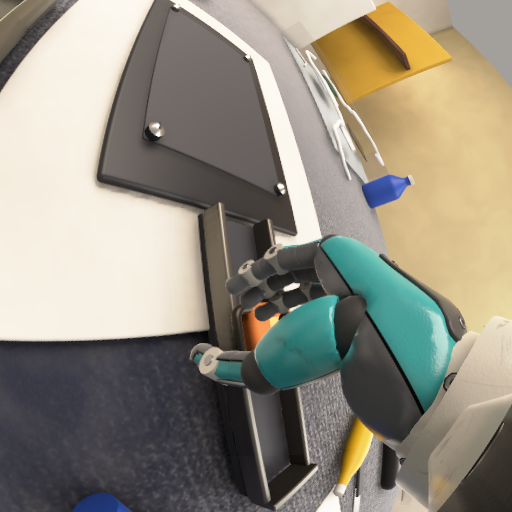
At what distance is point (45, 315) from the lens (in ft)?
0.344

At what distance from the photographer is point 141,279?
0.531 feet

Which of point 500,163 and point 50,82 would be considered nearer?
point 50,82

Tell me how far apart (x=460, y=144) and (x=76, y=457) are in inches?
97.88

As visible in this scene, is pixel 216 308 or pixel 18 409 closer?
pixel 18 409

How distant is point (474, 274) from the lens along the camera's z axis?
139.3 centimetres

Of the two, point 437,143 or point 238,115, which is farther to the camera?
point 437,143

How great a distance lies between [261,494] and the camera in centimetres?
14.1

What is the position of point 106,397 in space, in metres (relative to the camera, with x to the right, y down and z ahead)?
(-0.094, 0.089, 0.124)

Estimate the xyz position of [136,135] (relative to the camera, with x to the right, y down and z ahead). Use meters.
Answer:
(-0.097, -0.098, 0.176)

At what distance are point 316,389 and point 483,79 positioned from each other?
111.45 inches

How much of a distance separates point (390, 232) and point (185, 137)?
202.1cm

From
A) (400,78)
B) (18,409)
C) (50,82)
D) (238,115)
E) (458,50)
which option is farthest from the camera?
(458,50)

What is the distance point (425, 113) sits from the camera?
1665mm

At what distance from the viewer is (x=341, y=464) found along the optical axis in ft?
0.929

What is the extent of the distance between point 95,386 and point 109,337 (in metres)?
0.034

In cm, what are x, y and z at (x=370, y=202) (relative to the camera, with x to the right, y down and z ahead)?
(46.6, -21.8, 95.0)

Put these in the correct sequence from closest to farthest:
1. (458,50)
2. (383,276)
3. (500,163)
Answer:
(383,276) < (500,163) < (458,50)

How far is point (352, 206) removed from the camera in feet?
2.385

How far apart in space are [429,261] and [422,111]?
1.345 metres

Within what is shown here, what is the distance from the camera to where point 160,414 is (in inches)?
5.81

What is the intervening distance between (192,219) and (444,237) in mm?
2024

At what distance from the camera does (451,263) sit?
1.524 meters
